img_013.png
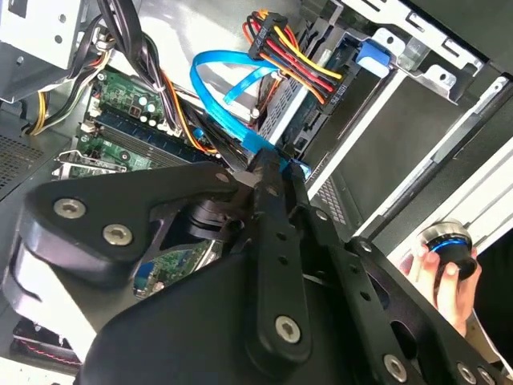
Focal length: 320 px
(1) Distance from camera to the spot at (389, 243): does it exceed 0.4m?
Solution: no
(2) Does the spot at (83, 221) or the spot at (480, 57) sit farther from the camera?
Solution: the spot at (480, 57)
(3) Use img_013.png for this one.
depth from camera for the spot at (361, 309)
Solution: 0.077m
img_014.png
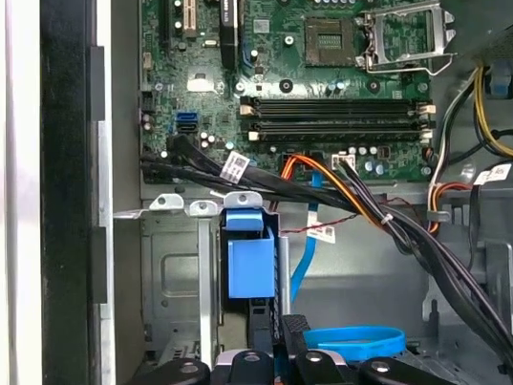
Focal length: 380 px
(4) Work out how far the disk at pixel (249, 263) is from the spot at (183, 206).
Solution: 0.039m
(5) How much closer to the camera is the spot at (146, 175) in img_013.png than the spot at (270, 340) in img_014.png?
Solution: 0.073m
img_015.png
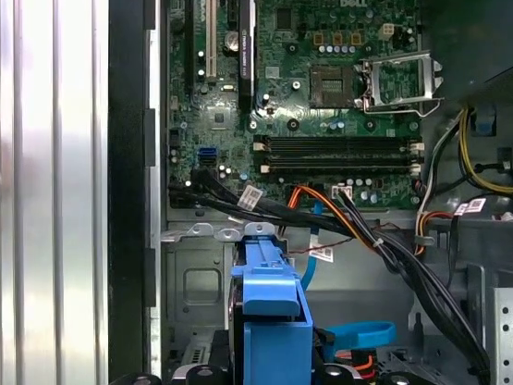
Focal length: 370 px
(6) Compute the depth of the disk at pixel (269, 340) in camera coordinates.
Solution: 0.107m
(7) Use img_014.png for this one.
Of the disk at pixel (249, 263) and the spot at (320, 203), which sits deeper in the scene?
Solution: the spot at (320, 203)
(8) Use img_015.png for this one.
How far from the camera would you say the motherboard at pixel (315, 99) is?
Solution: 0.362m
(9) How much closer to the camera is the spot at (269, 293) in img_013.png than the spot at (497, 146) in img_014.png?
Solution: 0.227m
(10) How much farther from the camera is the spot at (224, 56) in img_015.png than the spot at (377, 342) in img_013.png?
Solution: 0.287m
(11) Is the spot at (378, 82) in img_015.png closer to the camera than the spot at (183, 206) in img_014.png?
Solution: no
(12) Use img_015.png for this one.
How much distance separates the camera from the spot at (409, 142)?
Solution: 0.352m
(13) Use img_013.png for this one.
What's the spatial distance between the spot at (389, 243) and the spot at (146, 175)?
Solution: 0.168m
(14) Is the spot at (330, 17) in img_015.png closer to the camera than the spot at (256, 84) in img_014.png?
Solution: no
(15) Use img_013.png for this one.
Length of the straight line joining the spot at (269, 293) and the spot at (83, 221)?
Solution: 0.043m
